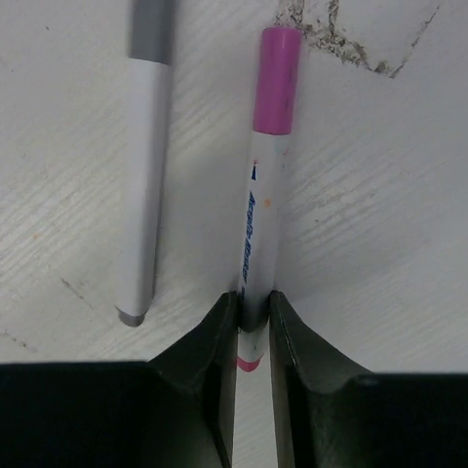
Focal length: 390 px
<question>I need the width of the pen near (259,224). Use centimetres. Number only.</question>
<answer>1.2</answer>
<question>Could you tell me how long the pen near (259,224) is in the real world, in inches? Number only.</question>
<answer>5.0</answer>
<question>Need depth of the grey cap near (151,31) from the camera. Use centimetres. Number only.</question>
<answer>11.6</answer>
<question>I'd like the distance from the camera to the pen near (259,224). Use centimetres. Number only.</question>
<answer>13.1</answer>
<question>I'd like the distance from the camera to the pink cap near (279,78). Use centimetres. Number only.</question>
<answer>11.5</answer>
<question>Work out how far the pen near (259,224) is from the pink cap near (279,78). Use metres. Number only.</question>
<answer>0.047</answer>
